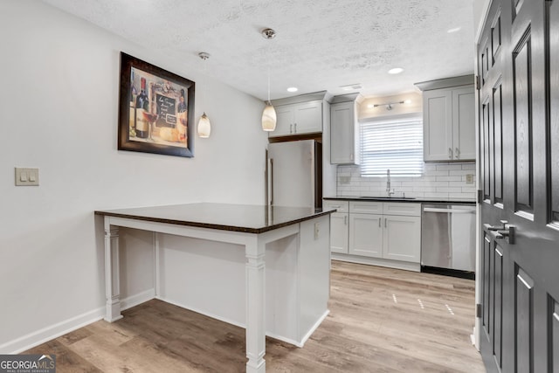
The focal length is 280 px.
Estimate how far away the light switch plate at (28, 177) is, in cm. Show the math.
Endpoints: (14, 176), (38, 176)
Real size ≈ 16.6 cm
Apparent size = 38 − 14 = 24 px
Distance = focal length × real size / apparent size = 280 × 16.6 / 24 = 193.7 cm
